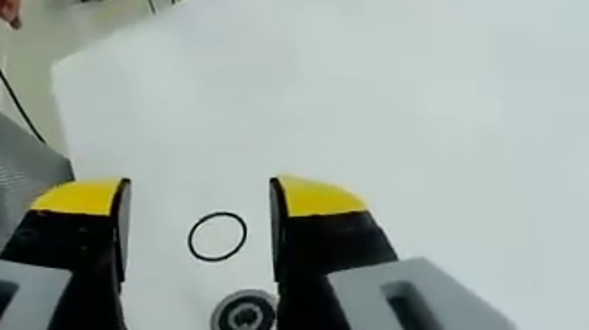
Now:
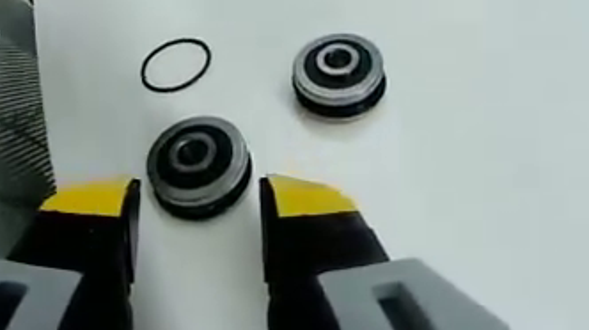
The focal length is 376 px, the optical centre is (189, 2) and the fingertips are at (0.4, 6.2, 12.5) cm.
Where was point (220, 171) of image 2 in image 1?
out of view
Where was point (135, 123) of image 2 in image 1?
[190, 288]
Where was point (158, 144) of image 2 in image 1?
[217, 311]
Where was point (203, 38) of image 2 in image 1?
[237, 212]
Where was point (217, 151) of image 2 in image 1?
[263, 317]
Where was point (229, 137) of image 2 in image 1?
[270, 304]
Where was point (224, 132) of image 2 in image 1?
[266, 301]
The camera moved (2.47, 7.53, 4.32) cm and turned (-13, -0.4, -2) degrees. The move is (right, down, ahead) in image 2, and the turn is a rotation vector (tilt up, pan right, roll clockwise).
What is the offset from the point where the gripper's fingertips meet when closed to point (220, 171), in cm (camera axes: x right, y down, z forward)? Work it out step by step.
In image 1: out of view, so can't triangulate
Depth by eye ≈ 13.1 cm
Right of the camera ≈ 1.2 cm
Down from the camera ≈ 6.3 cm
Offset = (right, down, depth) - fingertips = (1.2, 6.3, 13.1) - (0.4, 6.2, 12.5) = (0.8, 0.1, 0.6) cm
Between the fingers? maybe
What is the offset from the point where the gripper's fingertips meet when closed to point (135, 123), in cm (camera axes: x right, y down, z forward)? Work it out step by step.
In image 1: (190, 288)
Lens distortion: large, but it has little effect on this depth
Without the rotation = (190, 288) rotated by (13, 0.4, 2) degrees = (185, 171)
Parallax in x = 185 - 135 = 50 px
Pixels from centre = 185 - 189 = -4 px
Depth = (focal length × move right - pixels from centre × move ahead) / parallax = (376 × 2.47 - (-4) × 4.32) / 50 = (928.72 - (-17.28)) / 50 = 946 / 50 = 18.9 cm
Right of the camera ≈ -2.8 cm
Down from the camera ≈ 6.3 cm
Offset = (right, down, depth) - fingertips = (-2.8, 6.3, 18.9) - (0.4, 6.2, 12.5) = (-3.2, 0.1, 6.4) cm
Between the fingers? no
